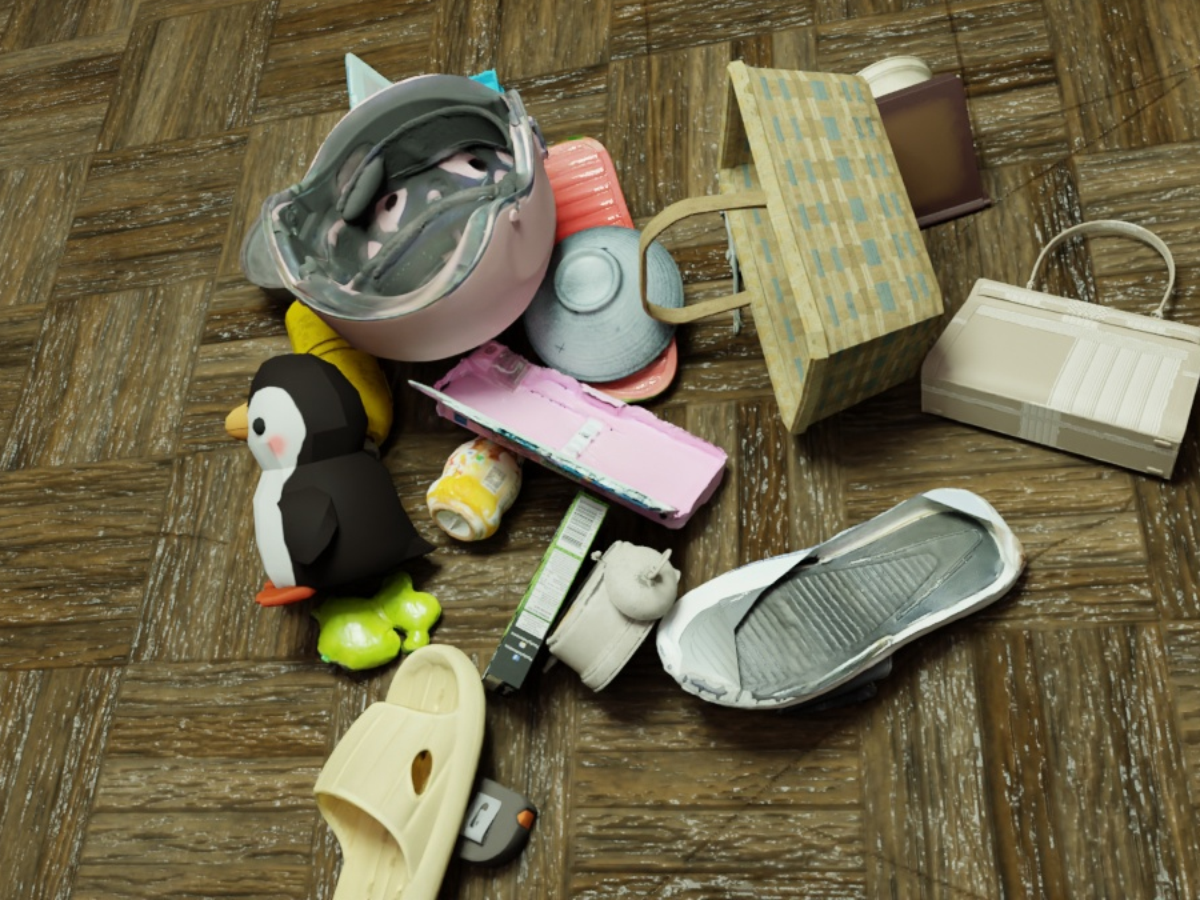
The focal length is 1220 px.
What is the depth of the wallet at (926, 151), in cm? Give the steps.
Opposite edges: (918, 83), (962, 216)
Real span ≈ 11.3 cm
Span in pixels = √((962 - 918)² + (216 - 83)²) = 140 px
Depth = focal length × real span / span in pixels = 1220 × 11.3 / 140 = 98.5 cm
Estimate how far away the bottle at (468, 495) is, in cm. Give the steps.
Opposite edges: (502, 446), (448, 535)
Real span ≈ 8.3 cm
Span in pixels = √((502 - 448)² + (535 - 446)²) = 104 px
Depth = focal length × real span / span in pixels = 1220 × 8.3 / 104 = 97.4 cm
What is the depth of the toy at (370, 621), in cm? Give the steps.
Opposite edges: (317, 650), (440, 605)
Real span ≈ 10.3 cm
Span in pixels = √((440 - 317)² + (650 - 605)²) = 131 px
Depth = focal length × real span / span in pixels = 1220 × 10.3 / 131 = 95.9 cm
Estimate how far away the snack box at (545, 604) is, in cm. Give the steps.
Opposite edges: (594, 496), (498, 690)
Real span ≈ 16.0 cm
Span in pixels = √((594 - 498)² + (690 - 496)²) = 216 px
Depth = focal length × real span / span in pixels = 1220 × 16.0 / 216 = 90.4 cm
